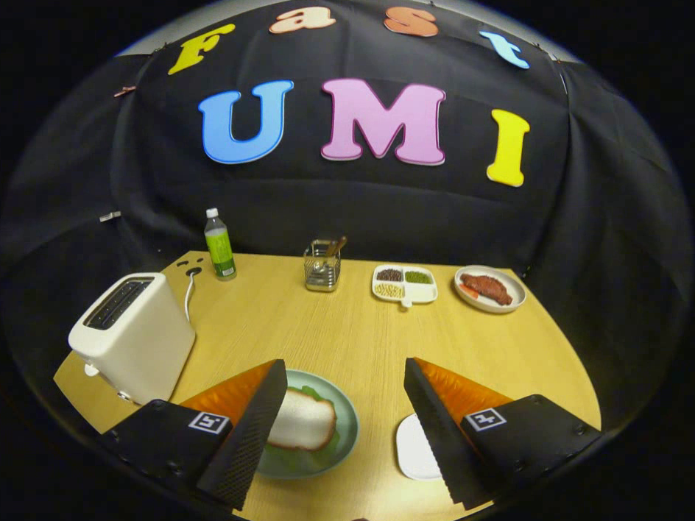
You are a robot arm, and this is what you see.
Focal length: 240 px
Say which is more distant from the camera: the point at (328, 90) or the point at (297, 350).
the point at (328, 90)
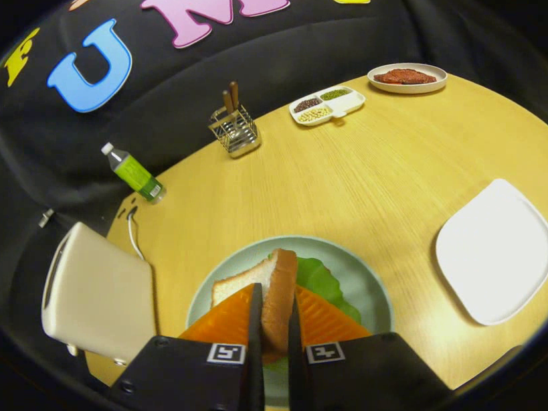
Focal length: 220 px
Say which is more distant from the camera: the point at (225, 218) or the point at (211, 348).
the point at (225, 218)
